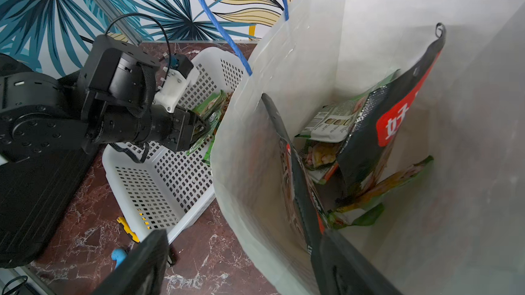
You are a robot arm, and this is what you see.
The sideways correction needed to align the end effector with the bag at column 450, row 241 is 6.3 inches to the right.
The sideways correction needed to align the end effector with the basket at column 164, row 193 is 7.1 inches to the left.
Aligning the fingers with the bag, as seen in the wrist camera, takes a vertical move of 2.3 inches down.
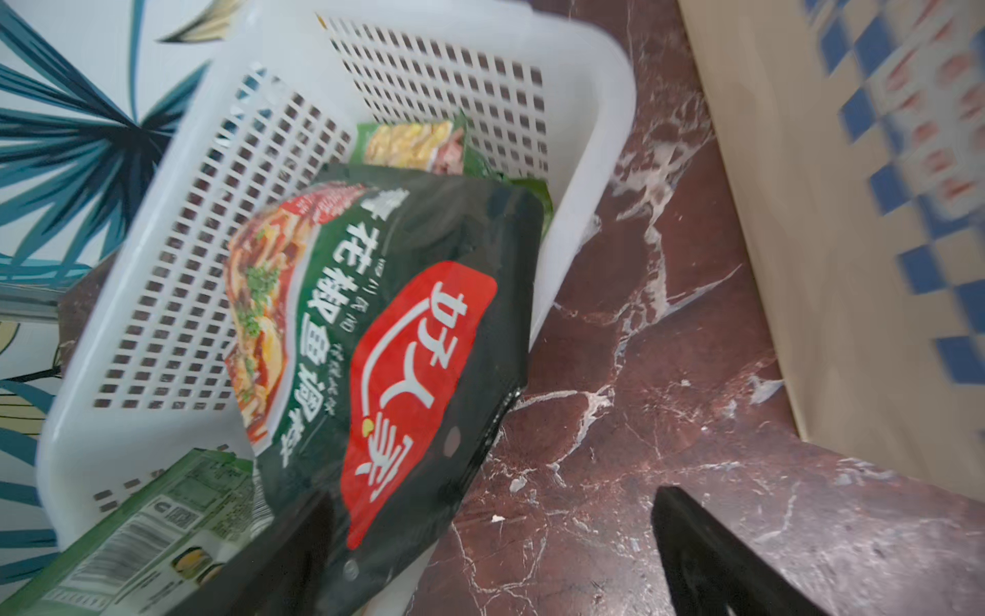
The sideways correction needed to align the end effector with the green packet at column 165, row 542 is 7.5 inches to the left.
The sideways correction needed to align the end effector with the white basket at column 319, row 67 is 4.9 inches to the left.
Aligning the fingers with the white basket, as seen in the wrist camera, takes a vertical move of 4.7 inches up.
